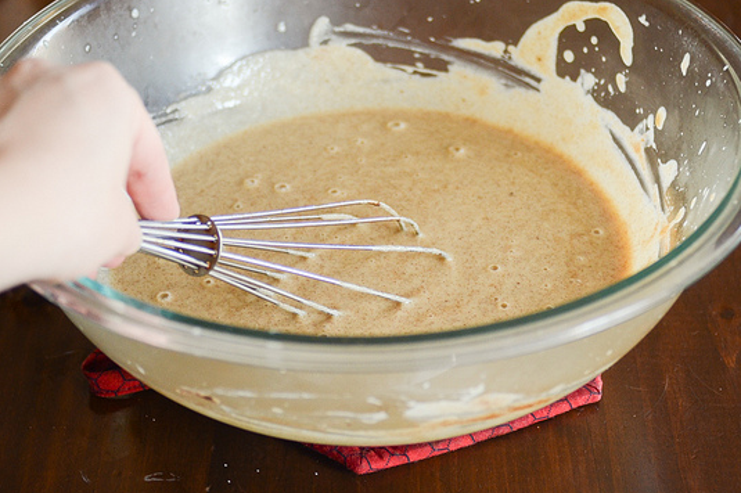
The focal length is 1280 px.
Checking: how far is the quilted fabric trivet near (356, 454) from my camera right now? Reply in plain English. I'd estimate 50.7 centimetres.
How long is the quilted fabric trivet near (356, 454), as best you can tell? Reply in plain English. I'd say 20.9 centimetres.
